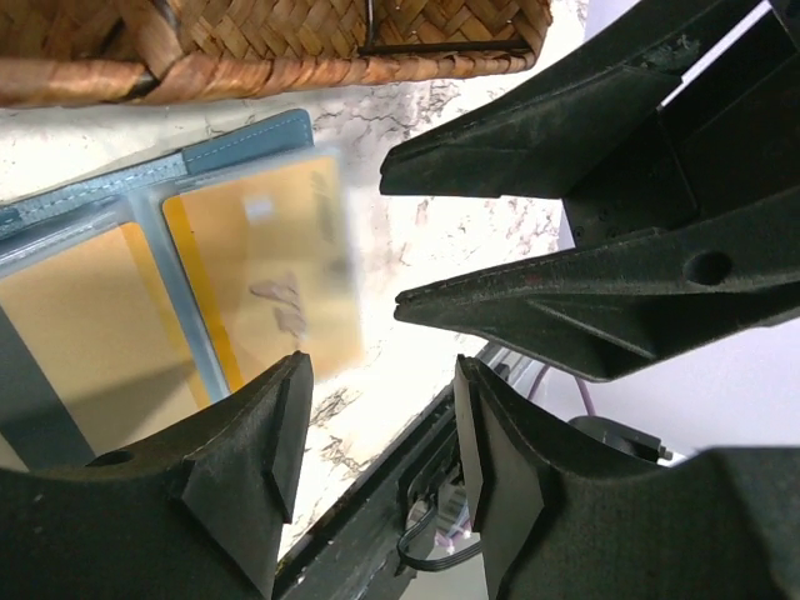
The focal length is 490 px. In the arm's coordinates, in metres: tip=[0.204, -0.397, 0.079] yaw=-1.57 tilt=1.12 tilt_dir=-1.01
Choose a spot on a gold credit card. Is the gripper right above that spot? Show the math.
Gold credit card: pixel (263, 244)
Spot straight below the gripper: (254, 331)
Gap right in the image ≈ 0.015 m
Gap up in the image ≈ 0.028 m
Image right, in the arm's axes = (cos(yaw), sin(yaw)) = (cos(-1.57), sin(-1.57)) = (0.001, -1.000)
Image up, in the arm's axes = (-sin(yaw), cos(yaw)) = (1.000, 0.001)
Move = gap right × image right + gap up × image up = 0.015 × (0.001, -1.000) + 0.028 × (1.000, 0.001) = (0.028, -0.015) m
New position = tip + move = (0.204, -0.397) + (0.028, -0.015) = (0.232, -0.412) m
Length of the move = √(0.028² + (-0.015)²) = 0.032 m
Lined up (within 0.02 m)? 0.032 ≥ 0.02, so no
